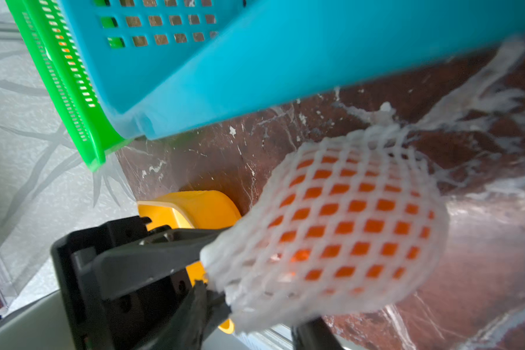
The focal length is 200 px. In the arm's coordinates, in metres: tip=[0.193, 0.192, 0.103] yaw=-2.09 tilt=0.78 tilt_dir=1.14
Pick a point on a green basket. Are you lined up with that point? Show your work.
Green basket: pixel (41, 25)
Going straight down, the gripper lands at: (332, 201)
Gap right in the image ~ -0.313 m
Gap up in the image ~ 0.118 m
Image right, in the arm's axes = (cos(yaw), sin(yaw)) = (cos(-2.09), sin(-2.09)) = (-0.496, -0.868)
Image up, in the arm's axes = (-sin(yaw), cos(yaw)) = (0.868, -0.496)
Move = gap right * image right + gap up * image up = -0.313 * (-0.496, -0.868) + 0.118 * (0.868, -0.496) = (0.258, 0.213) m
Goal = tip + move = (0.193, 0.192) + (0.258, 0.213) = (0.451, 0.405) m
Length of the move = sqrt(0.258**2 + 0.213**2) = 0.335 m
Lined up (within 0.02 m)? 0.335 >= 0.02, so no
